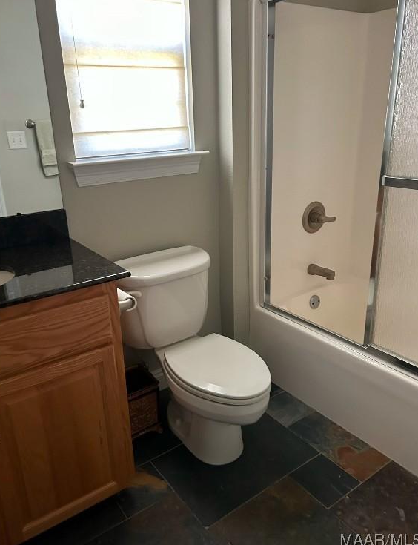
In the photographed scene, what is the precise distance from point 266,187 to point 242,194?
0.12 m

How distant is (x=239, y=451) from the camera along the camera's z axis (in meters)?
1.84

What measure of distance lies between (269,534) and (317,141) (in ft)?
6.01

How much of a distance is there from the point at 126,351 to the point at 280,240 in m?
0.96

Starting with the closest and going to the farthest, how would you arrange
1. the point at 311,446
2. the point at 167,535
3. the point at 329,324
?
the point at 167,535
the point at 311,446
the point at 329,324

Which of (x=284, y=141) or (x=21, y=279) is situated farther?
(x=284, y=141)

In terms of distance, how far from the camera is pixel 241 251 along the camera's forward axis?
2.21 m

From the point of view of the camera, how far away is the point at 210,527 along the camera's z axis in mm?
1535

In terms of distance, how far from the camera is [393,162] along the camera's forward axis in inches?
65.4

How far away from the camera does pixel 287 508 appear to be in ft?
5.25

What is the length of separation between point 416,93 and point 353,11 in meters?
0.99

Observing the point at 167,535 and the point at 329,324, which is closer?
the point at 167,535

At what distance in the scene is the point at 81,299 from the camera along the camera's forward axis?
50.8 inches

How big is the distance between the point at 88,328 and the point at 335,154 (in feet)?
5.79

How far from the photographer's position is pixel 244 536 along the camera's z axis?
1.50 meters

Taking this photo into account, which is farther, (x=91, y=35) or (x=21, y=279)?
(x=91, y=35)

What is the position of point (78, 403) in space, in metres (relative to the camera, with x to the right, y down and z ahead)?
(-0.40, 0.40, 1.38)

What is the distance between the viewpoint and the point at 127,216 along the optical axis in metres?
1.94

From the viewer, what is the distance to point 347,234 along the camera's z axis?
2.72m

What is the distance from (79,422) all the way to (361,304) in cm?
175

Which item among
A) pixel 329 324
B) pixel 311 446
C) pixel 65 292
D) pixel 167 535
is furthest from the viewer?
pixel 329 324

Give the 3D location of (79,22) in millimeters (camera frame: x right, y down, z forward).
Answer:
(-481, -928, 1662)

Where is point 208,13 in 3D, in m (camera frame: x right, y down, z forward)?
(0.00, -1.10, 1.90)
